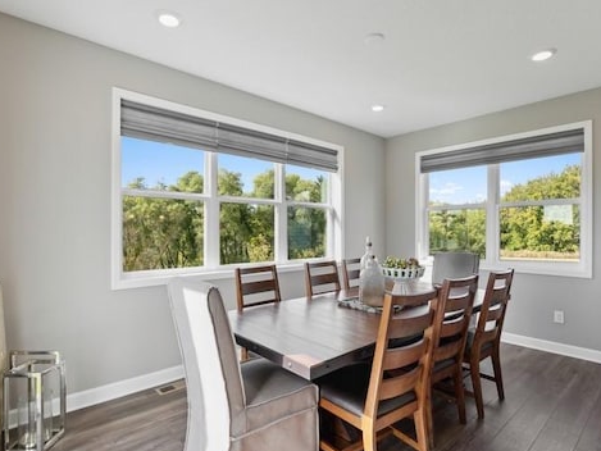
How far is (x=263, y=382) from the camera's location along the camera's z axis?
1757mm

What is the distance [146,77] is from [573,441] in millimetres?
3793

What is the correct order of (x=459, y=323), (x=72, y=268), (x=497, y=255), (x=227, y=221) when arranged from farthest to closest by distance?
1. (x=497, y=255)
2. (x=227, y=221)
3. (x=72, y=268)
4. (x=459, y=323)

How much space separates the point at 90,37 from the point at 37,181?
3.54ft

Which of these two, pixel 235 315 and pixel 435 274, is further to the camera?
pixel 435 274

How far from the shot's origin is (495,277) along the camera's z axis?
90.7 inches

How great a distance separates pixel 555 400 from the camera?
2647mm

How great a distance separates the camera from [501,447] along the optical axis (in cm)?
206

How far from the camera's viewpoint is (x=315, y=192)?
4373mm

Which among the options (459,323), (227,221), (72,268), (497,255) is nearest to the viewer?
(459,323)

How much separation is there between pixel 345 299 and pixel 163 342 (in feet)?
5.02

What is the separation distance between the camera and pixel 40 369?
2.15 metres

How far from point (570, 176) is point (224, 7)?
11.9 ft

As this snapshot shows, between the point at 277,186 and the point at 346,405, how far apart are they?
2.62 meters

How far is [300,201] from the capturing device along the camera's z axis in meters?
4.17

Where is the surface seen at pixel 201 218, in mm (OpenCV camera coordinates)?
(-906, -62, 3265)

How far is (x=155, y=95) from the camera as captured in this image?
2875 millimetres

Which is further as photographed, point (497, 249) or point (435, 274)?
point (497, 249)

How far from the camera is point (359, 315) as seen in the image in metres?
2.17

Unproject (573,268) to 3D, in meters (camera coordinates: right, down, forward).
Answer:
(2.71, 0.43, 3.64)

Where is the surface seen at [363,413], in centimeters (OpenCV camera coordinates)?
(28, 84, 161)

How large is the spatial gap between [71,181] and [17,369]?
1.22 m
